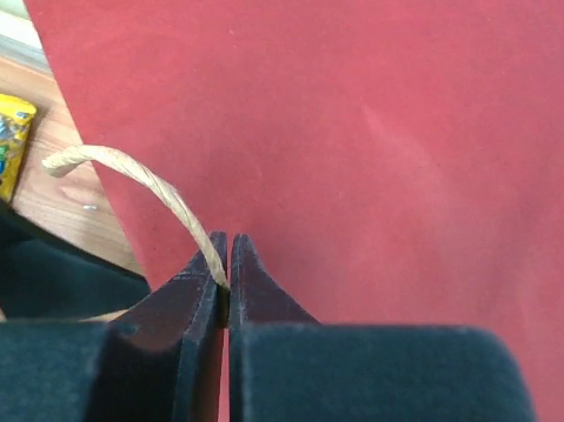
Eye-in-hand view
Which is the closer of the two, the spot at (x=103, y=58) or the spot at (x=40, y=142)?
Answer:
The spot at (x=103, y=58).
How far is the spot at (x=205, y=166) from me, looking through this camera? Round it.
Answer:
7 inches.
By what amount is the spot at (x=123, y=252) deeper than the spot at (x=66, y=67)? Round it.
Answer:
6 inches.
The spot at (x=437, y=134) — depth? Round it.
Answer:
8 inches.
i need the depth for the spot at (x=263, y=1)
Round it.
Answer:
8 inches.
